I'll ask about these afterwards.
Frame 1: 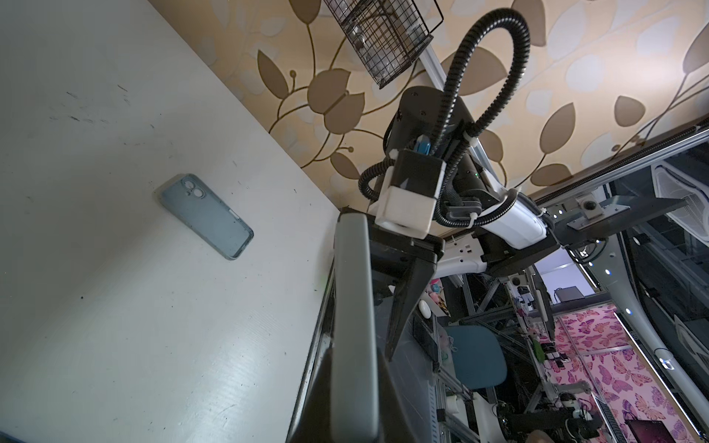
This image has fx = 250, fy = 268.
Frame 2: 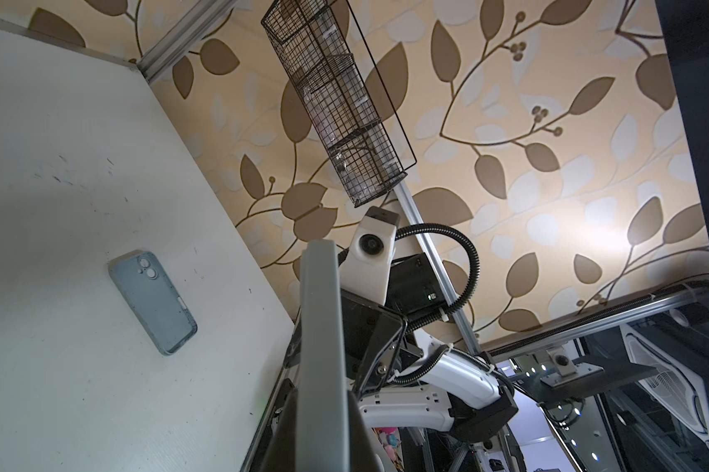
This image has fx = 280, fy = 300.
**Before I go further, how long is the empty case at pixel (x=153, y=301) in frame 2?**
around 15.7 cm

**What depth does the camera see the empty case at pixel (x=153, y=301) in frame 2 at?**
42.7 cm from the camera.

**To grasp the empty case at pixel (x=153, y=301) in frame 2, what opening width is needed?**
Probably around 7.3 cm.

